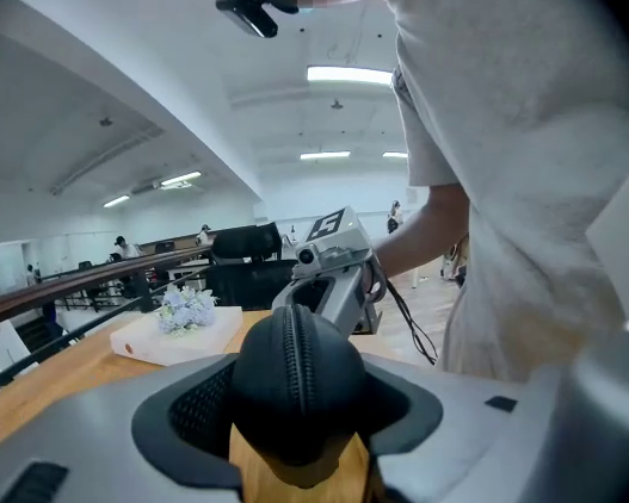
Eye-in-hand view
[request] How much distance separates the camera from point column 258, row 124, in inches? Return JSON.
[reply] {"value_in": 120.9}
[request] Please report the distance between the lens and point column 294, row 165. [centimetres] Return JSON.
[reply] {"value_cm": 457.0}
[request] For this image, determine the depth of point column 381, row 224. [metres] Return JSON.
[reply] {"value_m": 4.650}
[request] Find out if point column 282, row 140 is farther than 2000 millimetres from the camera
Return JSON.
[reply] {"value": true}
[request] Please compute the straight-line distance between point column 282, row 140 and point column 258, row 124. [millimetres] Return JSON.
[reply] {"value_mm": 817}
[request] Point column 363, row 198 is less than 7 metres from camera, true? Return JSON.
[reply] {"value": true}
